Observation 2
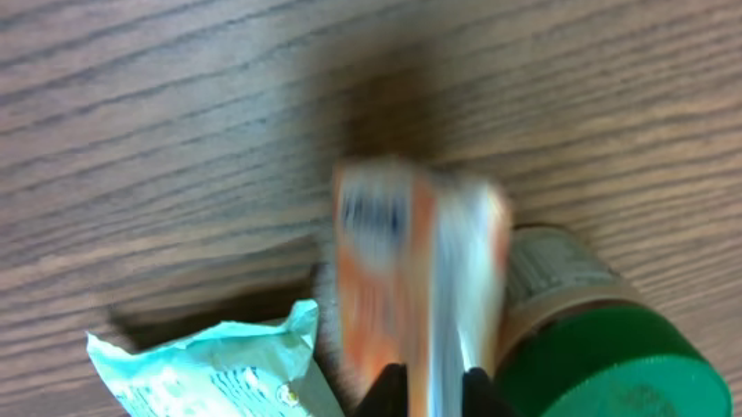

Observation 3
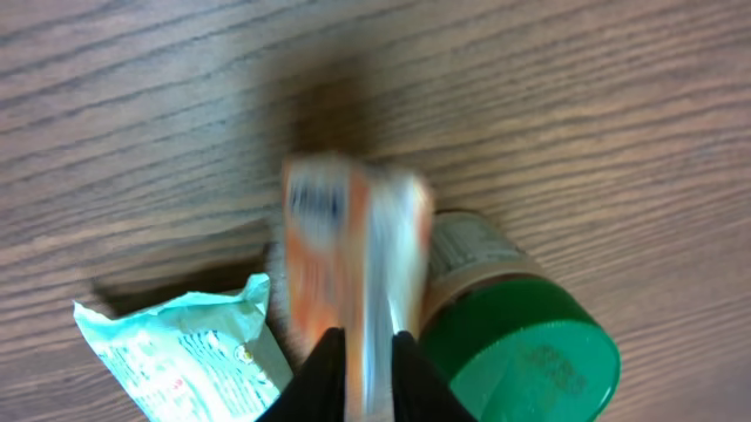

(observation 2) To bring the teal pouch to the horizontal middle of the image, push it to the right.
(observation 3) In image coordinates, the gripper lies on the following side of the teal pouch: right.
